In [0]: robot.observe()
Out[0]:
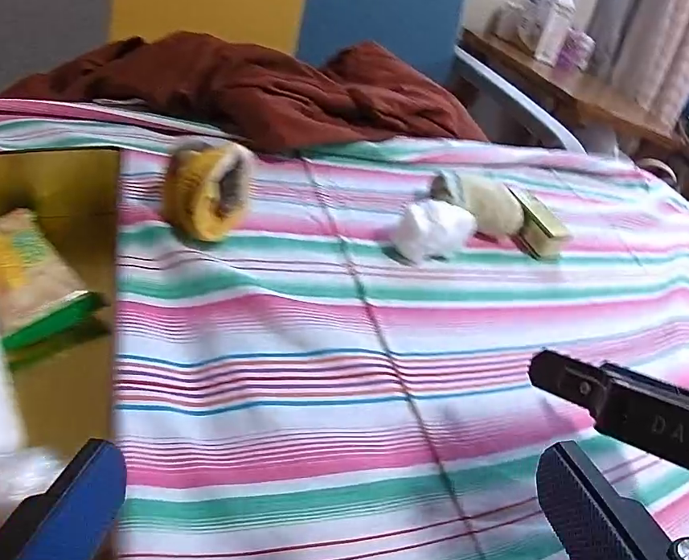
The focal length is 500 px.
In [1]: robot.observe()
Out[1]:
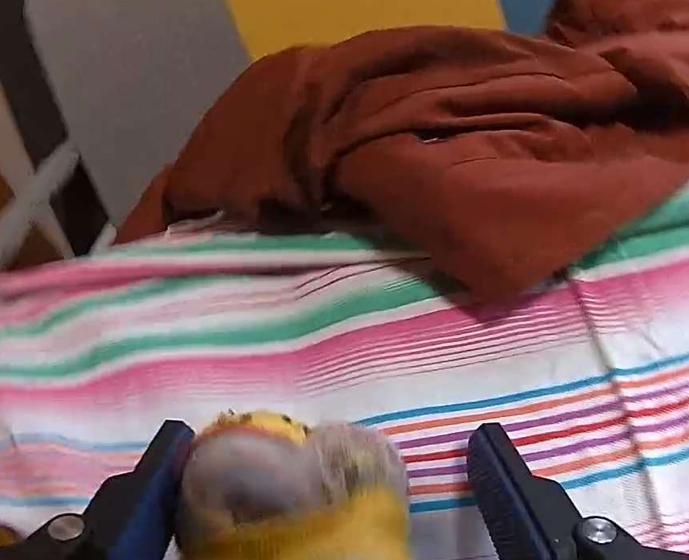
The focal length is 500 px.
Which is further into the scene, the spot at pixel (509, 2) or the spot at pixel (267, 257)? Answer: the spot at pixel (509, 2)
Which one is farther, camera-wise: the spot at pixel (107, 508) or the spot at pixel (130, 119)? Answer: the spot at pixel (130, 119)
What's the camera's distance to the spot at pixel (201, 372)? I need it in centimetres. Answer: 19.0 cm
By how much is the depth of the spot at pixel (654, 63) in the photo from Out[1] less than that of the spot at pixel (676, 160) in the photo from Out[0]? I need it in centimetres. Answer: 137.7 cm
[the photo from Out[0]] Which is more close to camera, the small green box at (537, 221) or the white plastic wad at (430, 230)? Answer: the white plastic wad
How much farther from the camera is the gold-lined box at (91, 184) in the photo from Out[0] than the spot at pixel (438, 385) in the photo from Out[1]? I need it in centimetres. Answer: 13.5 cm
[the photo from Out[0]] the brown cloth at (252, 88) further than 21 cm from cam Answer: yes
